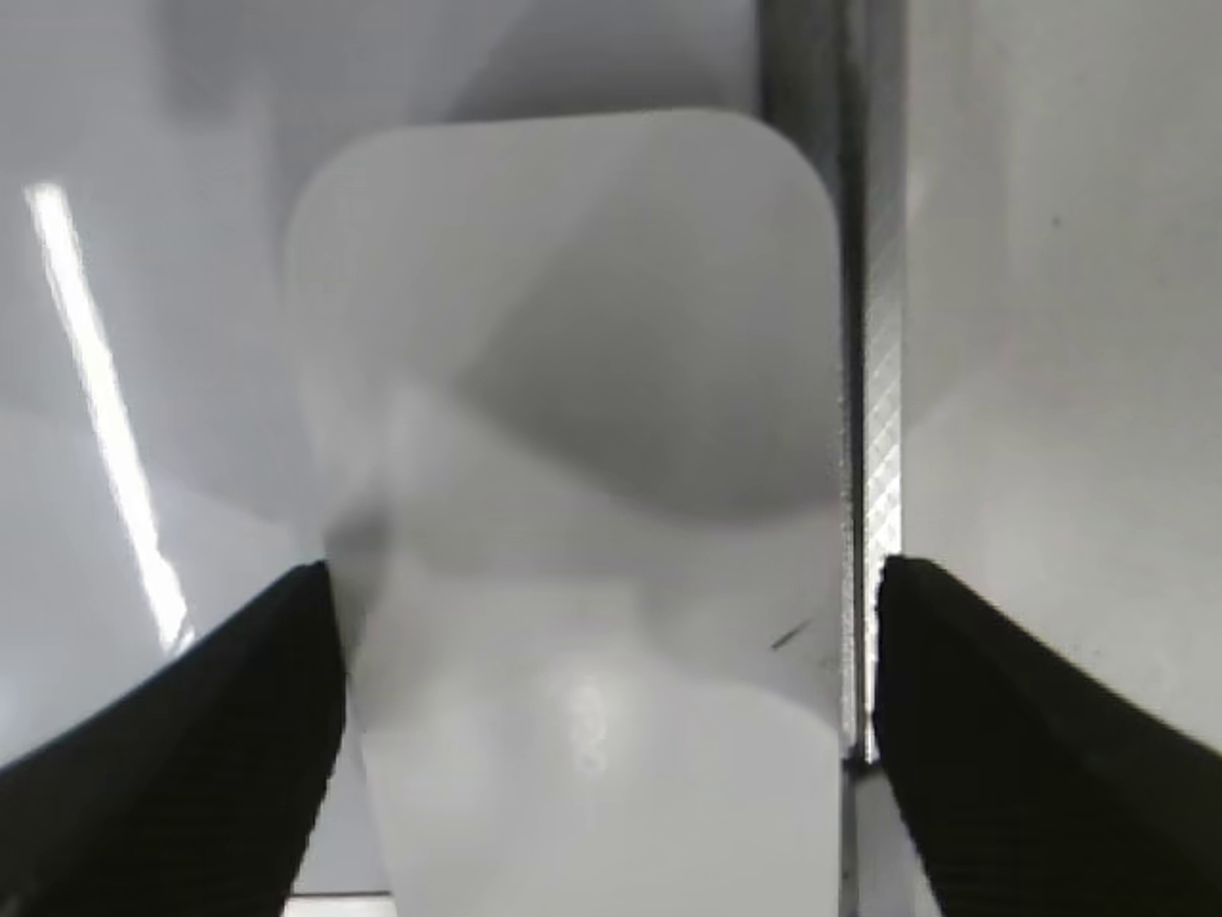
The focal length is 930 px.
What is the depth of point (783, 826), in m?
0.122
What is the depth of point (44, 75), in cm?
12.4
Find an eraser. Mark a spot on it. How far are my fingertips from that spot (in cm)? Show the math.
Where the fingertips would meet: pixel (606, 620), depth ≈ 12.1 cm
Eraser: pixel (575, 480), depth ≈ 10.6 cm
Ahead = object depth - fingertip depth = 10.6 - 12.1 = -1.5 cm
Right of the fingertips ≈ -0.3 cm
Down from the fingertips ≈ -1.9 cm
Total distance = √(ahead² + right² + down²) = √((-1.5)² + (-0.3)² + (-1.9)²) = 2.4 cm
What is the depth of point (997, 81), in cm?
12.7
